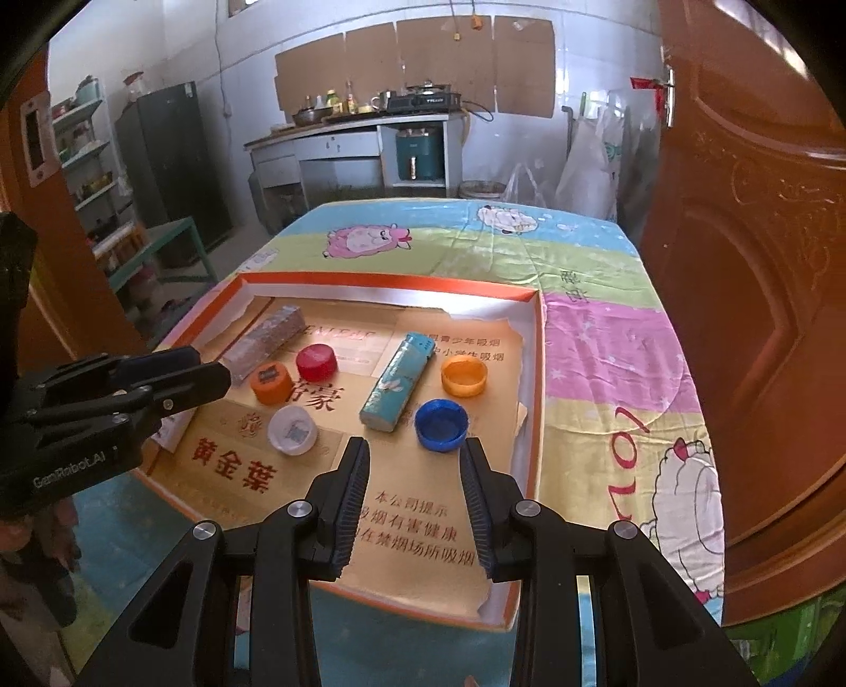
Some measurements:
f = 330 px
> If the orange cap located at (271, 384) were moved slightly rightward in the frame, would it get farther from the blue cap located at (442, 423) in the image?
no
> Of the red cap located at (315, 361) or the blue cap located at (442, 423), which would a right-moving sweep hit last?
the blue cap
